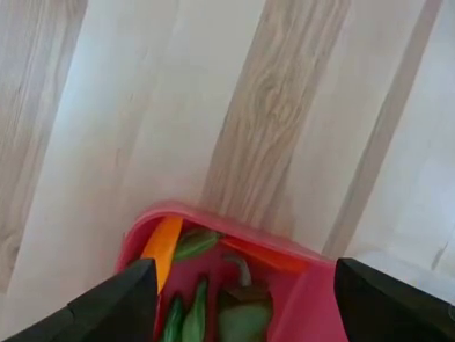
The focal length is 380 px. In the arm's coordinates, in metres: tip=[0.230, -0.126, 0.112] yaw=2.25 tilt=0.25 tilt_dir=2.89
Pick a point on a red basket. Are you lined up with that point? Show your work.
Red basket: pixel (308, 336)
Going straight down, the gripper lands at: (210, 232)
Error right in the picture: about 0.063 m
Error up in the picture: about -0.074 m
Picture right, in the arm's axes = (cos(yaw), sin(yaw)) = (cos(2.25), sin(2.25)) = (-0.628, 0.778)
Picture up, in the arm's axes = (-sin(yaw), cos(yaw)) = (-0.778, -0.628)
Move = error right * picture right + error up * picture up = 0.063 * (-0.628, 0.778) + (-0.074) * (-0.778, -0.628) = (0.018, 0.095) m
Target = tip + move = (0.230, -0.126) + (0.018, 0.095) = (0.248, -0.031) m
Length of the move = sqrt(0.018^2 + 0.095^2) = 0.097 m
Lined up (within 0.02 m)? 0.097 >= 0.02, so no
